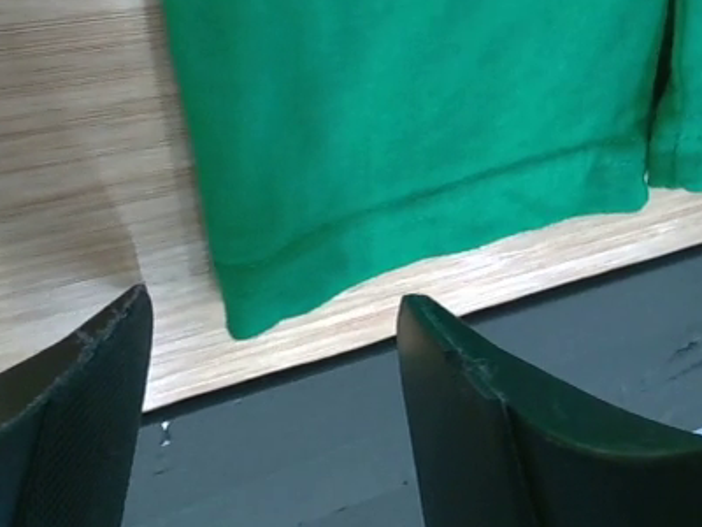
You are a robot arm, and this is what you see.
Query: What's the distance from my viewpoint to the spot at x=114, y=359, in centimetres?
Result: 11.4 centimetres
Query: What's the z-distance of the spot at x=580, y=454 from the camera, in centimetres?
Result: 6.5 centimetres
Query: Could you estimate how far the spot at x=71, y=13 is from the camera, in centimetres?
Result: 11.3 centimetres
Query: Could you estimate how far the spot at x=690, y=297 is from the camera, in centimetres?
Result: 26.4 centimetres
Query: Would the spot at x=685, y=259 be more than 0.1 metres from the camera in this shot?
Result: yep
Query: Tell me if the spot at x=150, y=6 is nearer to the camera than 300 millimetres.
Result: yep
